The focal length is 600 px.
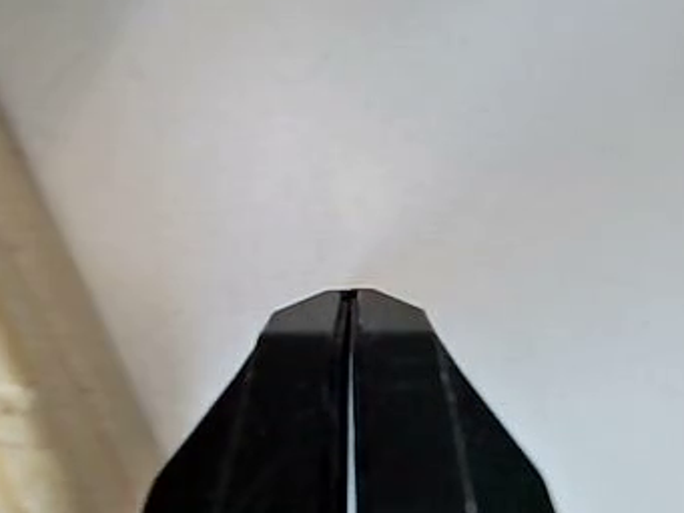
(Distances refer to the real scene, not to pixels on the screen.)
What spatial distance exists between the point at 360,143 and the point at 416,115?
0.042 ft

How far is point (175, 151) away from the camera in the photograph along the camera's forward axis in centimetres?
12.8

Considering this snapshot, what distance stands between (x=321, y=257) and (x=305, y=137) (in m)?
0.03

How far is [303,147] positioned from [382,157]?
0.02 meters

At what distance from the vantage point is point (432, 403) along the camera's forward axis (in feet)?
0.21

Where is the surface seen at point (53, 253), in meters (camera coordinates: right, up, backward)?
(-0.059, 0.001, -0.124)

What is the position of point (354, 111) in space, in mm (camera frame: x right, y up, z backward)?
(2, 30, -125)

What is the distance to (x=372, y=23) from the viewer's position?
0.416 ft

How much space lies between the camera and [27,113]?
133 millimetres

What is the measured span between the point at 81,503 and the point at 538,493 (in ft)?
0.23

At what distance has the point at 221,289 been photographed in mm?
124

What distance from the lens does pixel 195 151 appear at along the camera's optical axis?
0.419 ft

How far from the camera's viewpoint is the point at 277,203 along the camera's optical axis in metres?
0.12

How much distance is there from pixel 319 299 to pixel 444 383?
0.02 m

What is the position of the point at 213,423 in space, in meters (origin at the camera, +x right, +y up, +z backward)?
(-0.014, -0.018, -0.065)

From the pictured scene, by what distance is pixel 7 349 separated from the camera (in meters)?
0.10

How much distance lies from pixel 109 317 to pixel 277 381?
71 millimetres

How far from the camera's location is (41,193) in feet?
0.43
